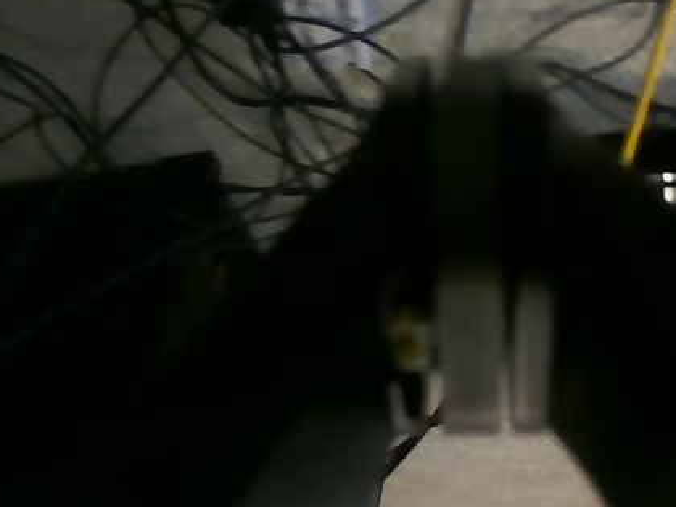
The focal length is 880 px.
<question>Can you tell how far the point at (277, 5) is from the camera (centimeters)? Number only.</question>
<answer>63.5</answer>
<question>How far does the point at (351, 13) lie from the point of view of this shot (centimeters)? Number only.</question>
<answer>63.5</answer>
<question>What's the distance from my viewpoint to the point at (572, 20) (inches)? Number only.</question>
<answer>25.0</answer>
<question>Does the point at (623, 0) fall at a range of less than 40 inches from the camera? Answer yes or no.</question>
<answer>yes</answer>
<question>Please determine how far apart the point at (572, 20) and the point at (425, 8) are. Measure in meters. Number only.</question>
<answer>0.111</answer>
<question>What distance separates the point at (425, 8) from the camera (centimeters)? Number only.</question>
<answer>64.6</answer>
